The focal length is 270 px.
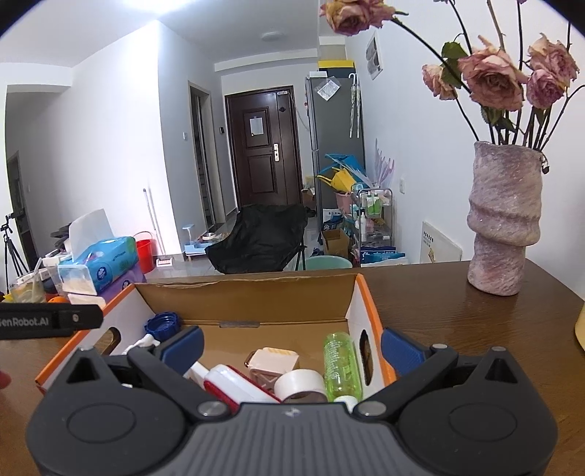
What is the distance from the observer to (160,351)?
87mm

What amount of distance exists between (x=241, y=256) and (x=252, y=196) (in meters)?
3.258

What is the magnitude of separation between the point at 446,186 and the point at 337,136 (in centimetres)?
189.8

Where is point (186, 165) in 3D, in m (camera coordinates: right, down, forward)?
(-1.252, -1.156, 2.864)

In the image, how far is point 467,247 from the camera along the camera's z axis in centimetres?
89.3

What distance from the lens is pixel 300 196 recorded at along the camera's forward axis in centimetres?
455.5

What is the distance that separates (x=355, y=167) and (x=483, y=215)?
217.4cm

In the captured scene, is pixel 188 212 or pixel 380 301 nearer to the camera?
pixel 380 301

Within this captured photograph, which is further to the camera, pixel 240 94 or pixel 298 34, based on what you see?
pixel 240 94

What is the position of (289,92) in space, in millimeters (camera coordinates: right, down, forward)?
(-72, -2849, 3855)

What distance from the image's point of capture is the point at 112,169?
7.739 ft

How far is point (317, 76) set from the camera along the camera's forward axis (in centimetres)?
234.9

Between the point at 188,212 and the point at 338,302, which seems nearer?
the point at 338,302

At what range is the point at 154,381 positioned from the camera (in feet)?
0.208

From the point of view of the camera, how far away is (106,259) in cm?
36.7

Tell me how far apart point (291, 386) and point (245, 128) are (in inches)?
184.92

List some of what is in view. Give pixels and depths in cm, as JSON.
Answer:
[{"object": "red-and-white flat case", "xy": [238, 383], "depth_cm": 20.0}, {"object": "translucent green plastic bottle", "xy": [342, 366], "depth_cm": 24.5}]

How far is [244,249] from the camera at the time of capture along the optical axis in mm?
1661
